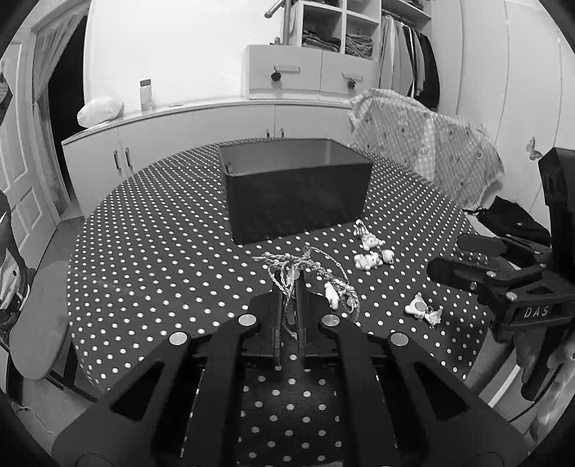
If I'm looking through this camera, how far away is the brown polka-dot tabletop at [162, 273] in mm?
The camera is 157 mm from the brown polka-dot tabletop at [162, 273].
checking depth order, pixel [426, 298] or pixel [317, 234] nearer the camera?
That's pixel [426, 298].
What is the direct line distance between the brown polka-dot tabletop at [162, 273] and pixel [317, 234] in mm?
Estimated: 145 mm.
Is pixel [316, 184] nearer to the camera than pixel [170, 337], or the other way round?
The closer one is pixel [170, 337].
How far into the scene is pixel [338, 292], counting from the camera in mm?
Around 150 mm.
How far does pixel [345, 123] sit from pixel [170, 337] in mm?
Approximately 1158 mm.
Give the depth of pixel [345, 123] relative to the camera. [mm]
1031 mm from the camera.
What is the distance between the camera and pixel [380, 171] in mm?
Approximately 362 mm.
